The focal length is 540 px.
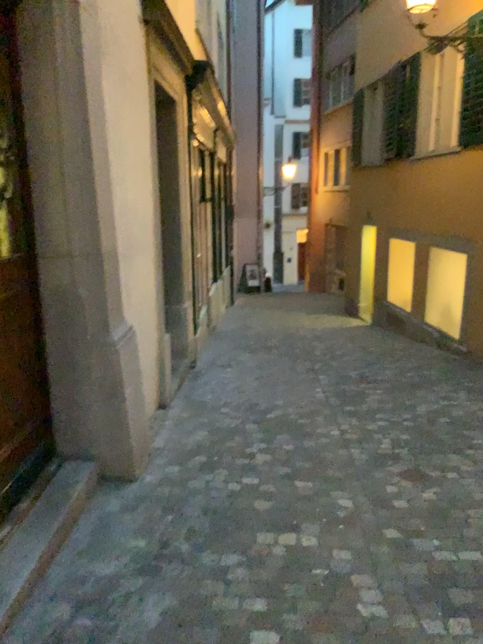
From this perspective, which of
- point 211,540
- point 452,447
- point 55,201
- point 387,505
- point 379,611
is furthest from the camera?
point 452,447

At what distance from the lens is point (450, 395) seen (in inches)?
196

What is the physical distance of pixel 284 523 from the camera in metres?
2.60

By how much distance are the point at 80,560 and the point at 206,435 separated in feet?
5.38

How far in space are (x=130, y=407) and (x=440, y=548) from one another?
1.71m

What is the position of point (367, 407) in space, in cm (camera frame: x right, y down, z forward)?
(109, 79, 461)

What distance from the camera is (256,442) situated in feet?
12.1

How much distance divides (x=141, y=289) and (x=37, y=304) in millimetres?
1101

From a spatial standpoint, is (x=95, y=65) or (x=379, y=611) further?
(x=95, y=65)

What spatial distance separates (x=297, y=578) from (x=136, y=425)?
128 centimetres

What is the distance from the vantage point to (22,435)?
2.54 meters

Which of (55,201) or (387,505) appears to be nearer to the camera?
(55,201)

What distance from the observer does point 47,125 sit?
255 cm

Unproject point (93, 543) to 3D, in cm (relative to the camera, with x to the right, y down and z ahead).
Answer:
(-65, 100, 236)

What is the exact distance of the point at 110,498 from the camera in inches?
109

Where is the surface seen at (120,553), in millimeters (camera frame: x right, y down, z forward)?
(-510, 1016, 2289)

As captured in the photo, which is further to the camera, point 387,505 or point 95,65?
point 387,505

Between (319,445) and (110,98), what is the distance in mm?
2619

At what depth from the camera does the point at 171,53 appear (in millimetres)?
4402

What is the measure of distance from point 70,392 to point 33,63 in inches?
63.9

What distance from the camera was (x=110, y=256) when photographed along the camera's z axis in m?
2.89

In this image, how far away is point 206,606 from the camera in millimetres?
1982

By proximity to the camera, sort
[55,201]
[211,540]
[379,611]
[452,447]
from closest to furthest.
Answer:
[379,611]
[211,540]
[55,201]
[452,447]
